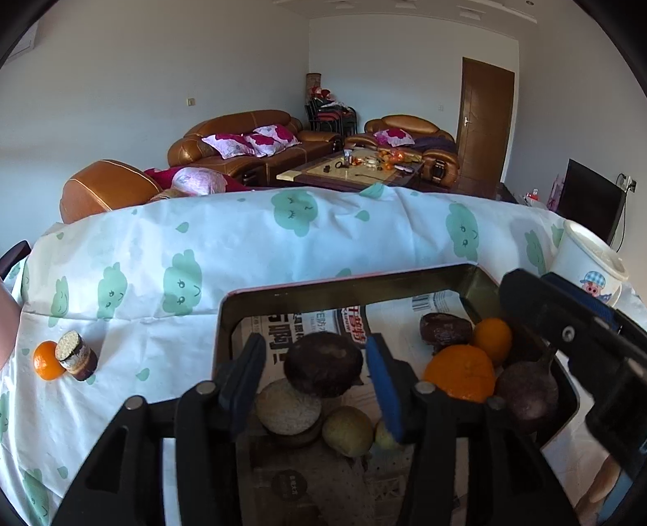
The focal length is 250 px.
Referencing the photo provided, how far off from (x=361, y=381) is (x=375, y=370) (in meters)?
0.062

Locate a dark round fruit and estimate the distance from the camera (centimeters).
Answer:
[323, 363], 10.4 centimeters

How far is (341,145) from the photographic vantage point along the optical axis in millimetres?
3334

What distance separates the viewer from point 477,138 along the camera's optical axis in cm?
318.2

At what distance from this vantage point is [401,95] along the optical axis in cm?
327.2

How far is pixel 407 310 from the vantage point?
7.63 inches

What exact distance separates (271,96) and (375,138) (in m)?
1.615

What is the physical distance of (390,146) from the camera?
2.980 m

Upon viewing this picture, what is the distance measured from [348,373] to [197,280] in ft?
0.539

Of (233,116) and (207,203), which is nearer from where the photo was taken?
(207,203)

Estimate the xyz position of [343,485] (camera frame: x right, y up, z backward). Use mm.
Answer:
(12, -117, -94)

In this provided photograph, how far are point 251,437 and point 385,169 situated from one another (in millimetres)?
1869

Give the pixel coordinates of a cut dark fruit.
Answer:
[76, 356]

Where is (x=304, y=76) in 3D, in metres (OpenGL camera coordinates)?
(-0.290, 3.264, -3.499)

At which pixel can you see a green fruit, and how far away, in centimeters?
(346,430), 10.2 centimeters

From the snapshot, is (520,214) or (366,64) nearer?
(520,214)

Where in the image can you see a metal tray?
[346, 284]

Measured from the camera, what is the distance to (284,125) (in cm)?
306.6

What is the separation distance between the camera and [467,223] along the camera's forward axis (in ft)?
0.790

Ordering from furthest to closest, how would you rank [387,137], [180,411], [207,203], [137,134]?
1. [387,137]
2. [137,134]
3. [207,203]
4. [180,411]

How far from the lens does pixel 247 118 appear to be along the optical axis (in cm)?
253.2
